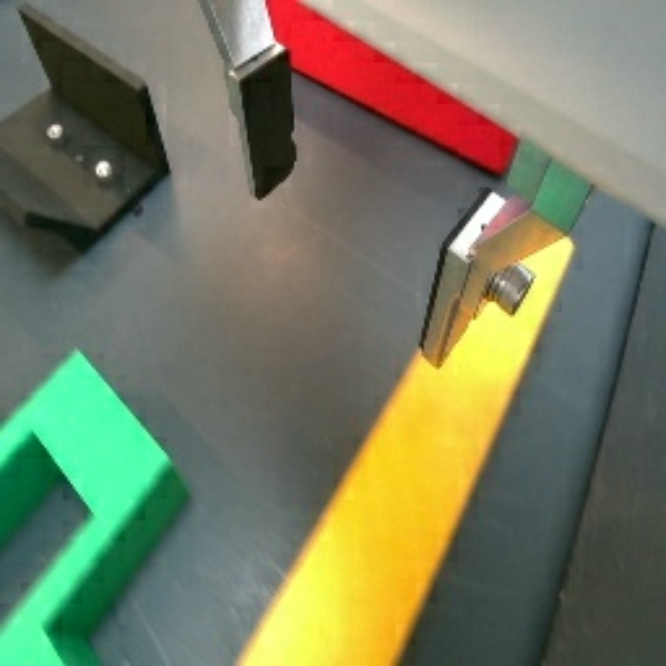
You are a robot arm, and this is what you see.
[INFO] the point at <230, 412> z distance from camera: 8 in
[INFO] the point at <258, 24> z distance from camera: 6 in
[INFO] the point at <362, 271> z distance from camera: 9 in
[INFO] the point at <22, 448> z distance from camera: 6 in
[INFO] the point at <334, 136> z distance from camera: 11 in
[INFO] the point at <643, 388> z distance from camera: 7 in
